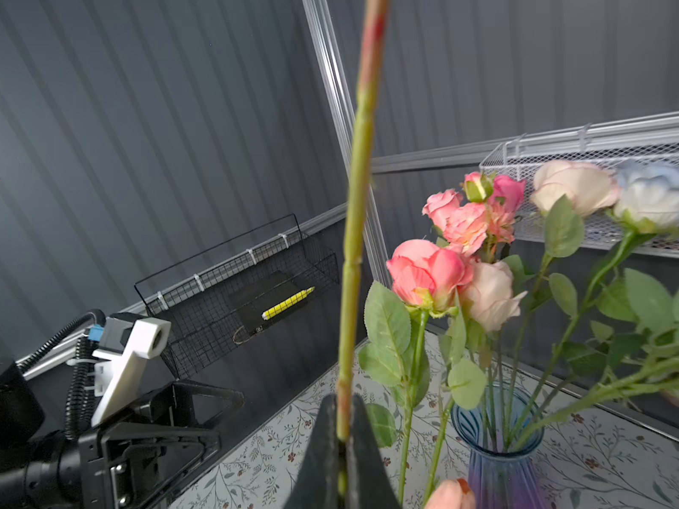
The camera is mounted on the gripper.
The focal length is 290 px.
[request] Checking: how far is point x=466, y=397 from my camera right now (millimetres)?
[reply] 219 mm
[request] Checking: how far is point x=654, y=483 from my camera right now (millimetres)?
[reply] 417 mm
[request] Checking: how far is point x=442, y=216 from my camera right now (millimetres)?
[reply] 378 mm
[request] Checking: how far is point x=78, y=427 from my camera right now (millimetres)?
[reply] 244 mm
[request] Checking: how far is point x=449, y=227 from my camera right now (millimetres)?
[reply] 337 mm
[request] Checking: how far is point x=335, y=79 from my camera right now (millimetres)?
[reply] 741 mm
